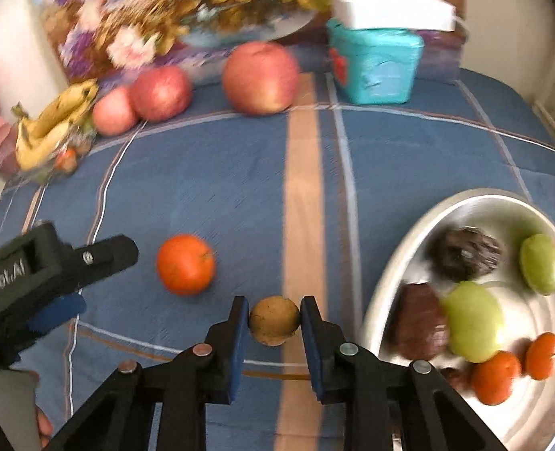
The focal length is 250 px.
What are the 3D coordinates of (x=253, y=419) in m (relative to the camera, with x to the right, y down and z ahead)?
(-0.014, 0.115, 0.113)

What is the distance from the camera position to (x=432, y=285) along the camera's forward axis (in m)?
0.127

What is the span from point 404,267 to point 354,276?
0.037 meters

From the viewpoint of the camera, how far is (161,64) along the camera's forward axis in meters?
0.253

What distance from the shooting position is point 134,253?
0.320ft

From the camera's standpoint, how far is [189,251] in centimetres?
13.6

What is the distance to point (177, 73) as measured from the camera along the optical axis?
0.227 metres

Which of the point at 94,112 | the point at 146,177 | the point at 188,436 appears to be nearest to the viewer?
the point at 188,436

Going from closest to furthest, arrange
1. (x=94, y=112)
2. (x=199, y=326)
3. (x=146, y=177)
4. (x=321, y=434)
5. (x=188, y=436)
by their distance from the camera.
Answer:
(x=188, y=436) < (x=321, y=434) < (x=199, y=326) < (x=146, y=177) < (x=94, y=112)

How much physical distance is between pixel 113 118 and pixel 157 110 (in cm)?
7.2

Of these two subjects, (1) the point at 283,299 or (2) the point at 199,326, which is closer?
(1) the point at 283,299

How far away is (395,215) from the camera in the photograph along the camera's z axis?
0.155 m

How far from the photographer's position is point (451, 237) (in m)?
0.122

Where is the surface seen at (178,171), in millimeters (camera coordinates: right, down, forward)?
(-88, -50, 205)

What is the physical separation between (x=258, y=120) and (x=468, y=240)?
0.655ft

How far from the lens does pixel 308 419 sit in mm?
109

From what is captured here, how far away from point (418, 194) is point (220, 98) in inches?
9.19

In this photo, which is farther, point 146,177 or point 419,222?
point 146,177

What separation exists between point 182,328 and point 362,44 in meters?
0.261

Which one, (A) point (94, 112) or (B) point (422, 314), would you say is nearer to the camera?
(B) point (422, 314)

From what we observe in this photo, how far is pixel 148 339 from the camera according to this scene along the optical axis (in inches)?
5.65

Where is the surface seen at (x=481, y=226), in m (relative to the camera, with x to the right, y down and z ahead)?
(0.145, -0.002, 0.131)

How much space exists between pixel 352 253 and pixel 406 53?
18.8cm
